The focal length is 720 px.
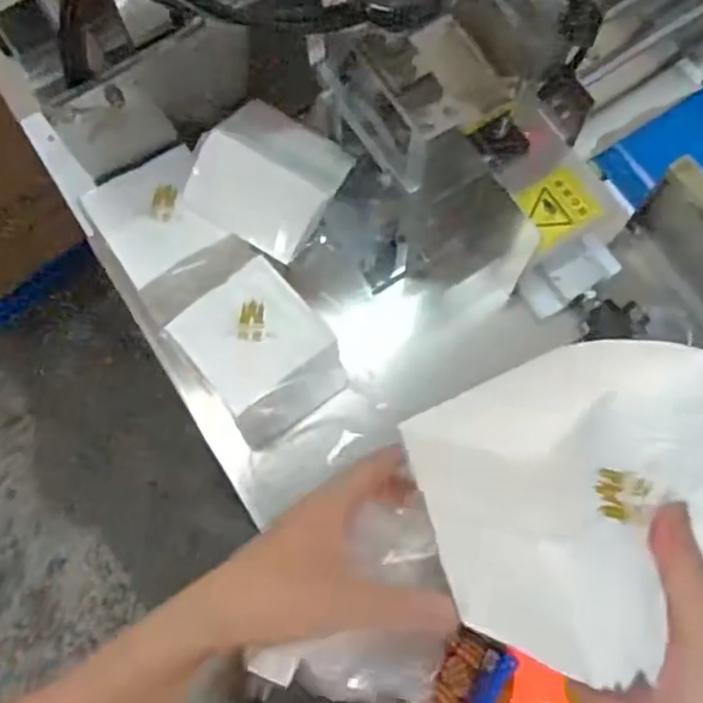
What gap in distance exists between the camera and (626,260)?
789 mm

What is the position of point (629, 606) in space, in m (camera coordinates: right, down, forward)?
(0.125, 0.115, 0.324)

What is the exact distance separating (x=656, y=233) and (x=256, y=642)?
572mm

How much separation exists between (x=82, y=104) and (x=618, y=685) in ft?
1.889

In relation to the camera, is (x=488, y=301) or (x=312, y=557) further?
(x=488, y=301)

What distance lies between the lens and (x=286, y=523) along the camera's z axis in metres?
0.396

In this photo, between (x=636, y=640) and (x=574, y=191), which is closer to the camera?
(x=636, y=640)

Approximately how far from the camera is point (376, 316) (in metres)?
0.764

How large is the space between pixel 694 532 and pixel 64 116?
56.6cm

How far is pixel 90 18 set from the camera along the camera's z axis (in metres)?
0.556

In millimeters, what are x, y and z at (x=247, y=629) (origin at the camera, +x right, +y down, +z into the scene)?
(-55, 147, 379)

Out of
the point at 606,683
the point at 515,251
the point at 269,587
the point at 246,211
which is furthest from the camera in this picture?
the point at 515,251

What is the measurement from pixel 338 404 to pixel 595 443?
1.496ft

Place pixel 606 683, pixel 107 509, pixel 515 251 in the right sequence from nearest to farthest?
pixel 606 683, pixel 515 251, pixel 107 509

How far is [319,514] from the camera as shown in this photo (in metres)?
0.399

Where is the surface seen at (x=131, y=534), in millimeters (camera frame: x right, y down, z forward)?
(-445, 369, 1448)

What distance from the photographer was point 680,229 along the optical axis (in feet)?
2.344

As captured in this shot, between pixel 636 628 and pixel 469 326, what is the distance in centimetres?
48.9

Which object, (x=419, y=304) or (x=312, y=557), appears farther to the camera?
(x=419, y=304)

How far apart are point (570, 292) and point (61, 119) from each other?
50.0cm

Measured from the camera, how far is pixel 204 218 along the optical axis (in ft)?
2.199

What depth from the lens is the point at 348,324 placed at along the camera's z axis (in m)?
0.770

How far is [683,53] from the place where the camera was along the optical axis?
83.1 cm
